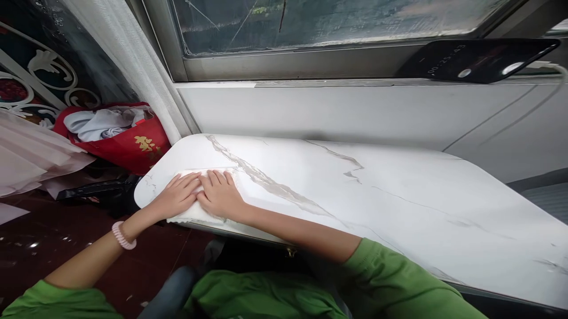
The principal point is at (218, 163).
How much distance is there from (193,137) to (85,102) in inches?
14.10

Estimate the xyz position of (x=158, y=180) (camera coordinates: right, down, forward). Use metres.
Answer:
(-0.164, 0.063, 0.387)

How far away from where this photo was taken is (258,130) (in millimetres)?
505

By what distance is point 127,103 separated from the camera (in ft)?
1.60

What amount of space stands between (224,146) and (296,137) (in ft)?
0.81

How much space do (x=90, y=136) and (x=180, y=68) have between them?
16.19 inches

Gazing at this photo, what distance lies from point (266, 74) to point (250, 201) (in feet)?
1.66

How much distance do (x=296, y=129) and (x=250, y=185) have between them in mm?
300

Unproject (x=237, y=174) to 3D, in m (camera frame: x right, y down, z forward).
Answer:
(0.048, 0.041, 0.381)

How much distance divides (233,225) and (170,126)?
431 mm

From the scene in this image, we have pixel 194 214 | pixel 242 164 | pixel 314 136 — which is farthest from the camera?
pixel 314 136

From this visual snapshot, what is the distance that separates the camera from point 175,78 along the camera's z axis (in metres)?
0.53

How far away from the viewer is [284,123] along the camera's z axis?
45.9 centimetres

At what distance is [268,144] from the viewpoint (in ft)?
1.54

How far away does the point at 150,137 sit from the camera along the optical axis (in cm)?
44.3

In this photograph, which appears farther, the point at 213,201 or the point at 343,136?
the point at 343,136

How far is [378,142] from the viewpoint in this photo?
440 mm

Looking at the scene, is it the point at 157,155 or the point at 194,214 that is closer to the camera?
the point at 194,214

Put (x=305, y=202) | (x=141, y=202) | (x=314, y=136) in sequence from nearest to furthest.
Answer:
(x=305, y=202) → (x=141, y=202) → (x=314, y=136)

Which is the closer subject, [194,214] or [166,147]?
[194,214]

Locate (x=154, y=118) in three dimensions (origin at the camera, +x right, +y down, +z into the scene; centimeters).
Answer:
(-19.3, -17.4, 42.3)

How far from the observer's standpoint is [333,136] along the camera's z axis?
0.45 meters

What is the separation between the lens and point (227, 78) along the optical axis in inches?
19.24
